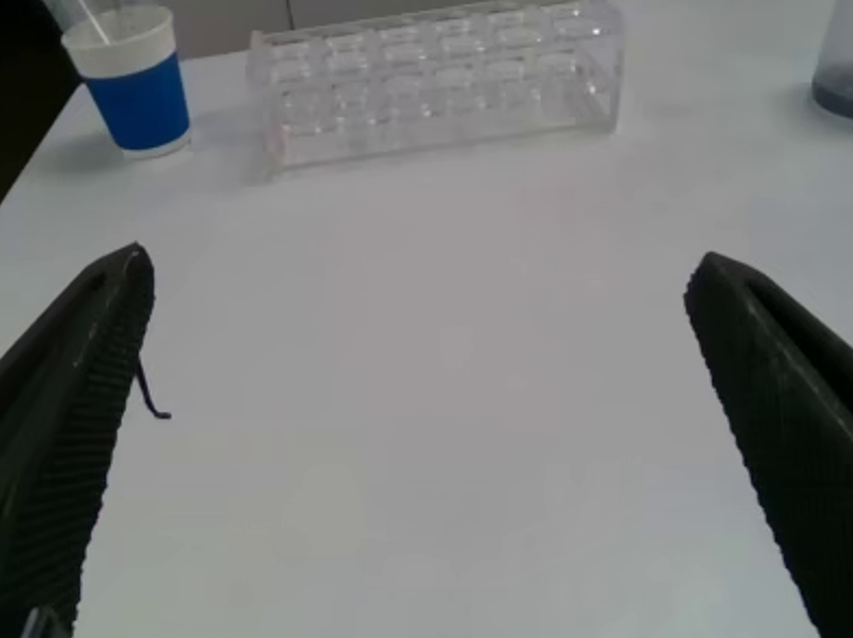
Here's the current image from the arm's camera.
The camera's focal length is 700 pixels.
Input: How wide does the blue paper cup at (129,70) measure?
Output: roughly 6.4 centimeters
